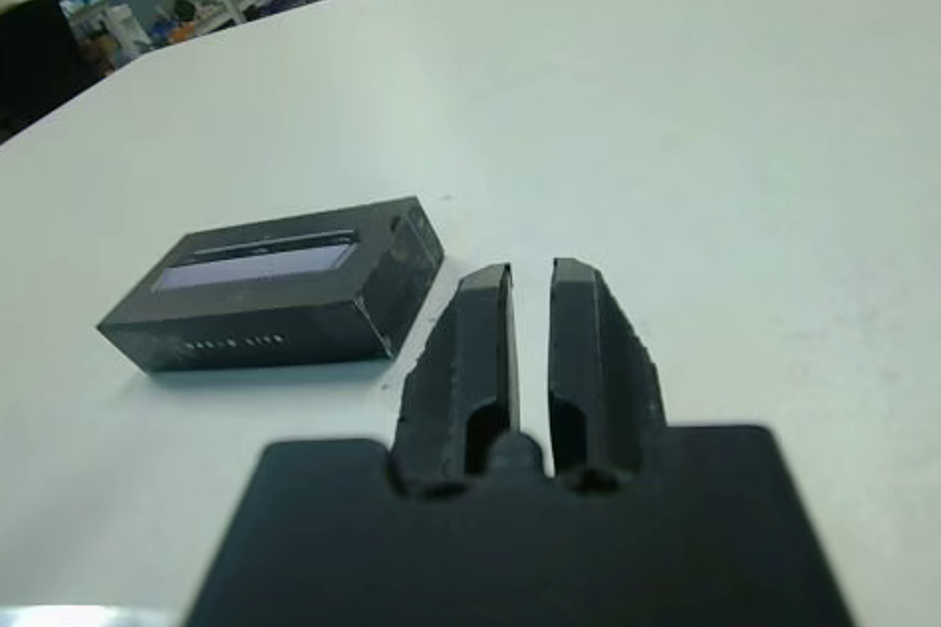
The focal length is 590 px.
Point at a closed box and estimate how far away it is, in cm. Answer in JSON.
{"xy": [276, 284], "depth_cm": 19.2}
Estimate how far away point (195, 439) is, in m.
0.183
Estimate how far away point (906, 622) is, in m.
0.095
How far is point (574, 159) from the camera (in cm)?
24.2
